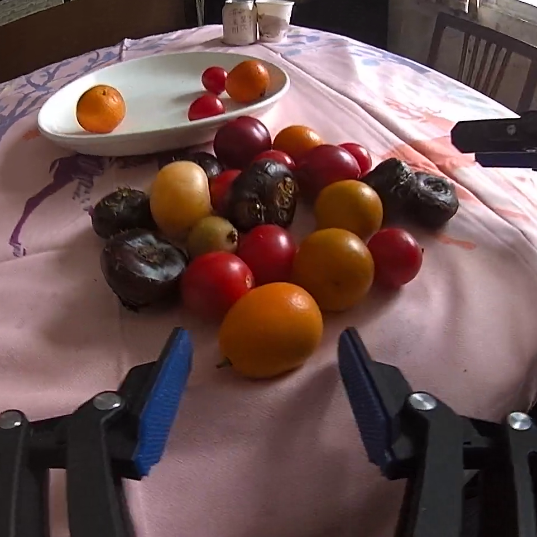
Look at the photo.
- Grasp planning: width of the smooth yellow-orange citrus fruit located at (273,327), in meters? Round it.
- Roughly 0.04 m.
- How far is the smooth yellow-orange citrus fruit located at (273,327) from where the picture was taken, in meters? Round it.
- I'd say 0.12 m.
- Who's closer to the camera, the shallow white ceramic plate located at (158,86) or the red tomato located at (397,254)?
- The red tomato is nearer.
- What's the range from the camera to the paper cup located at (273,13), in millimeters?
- Estimated at 528 mm.
